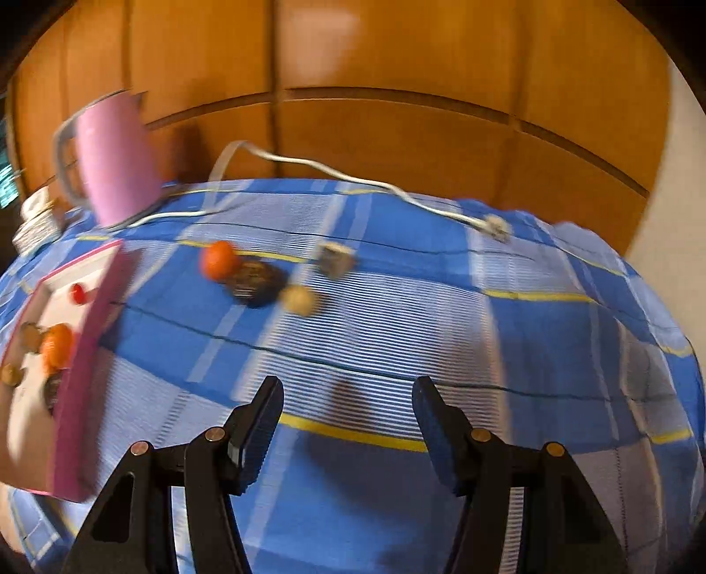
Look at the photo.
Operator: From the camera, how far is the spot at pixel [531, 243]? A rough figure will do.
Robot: 31 centimetres
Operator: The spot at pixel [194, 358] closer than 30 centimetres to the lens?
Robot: Yes
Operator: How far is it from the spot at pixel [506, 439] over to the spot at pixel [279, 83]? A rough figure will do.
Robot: 52 centimetres
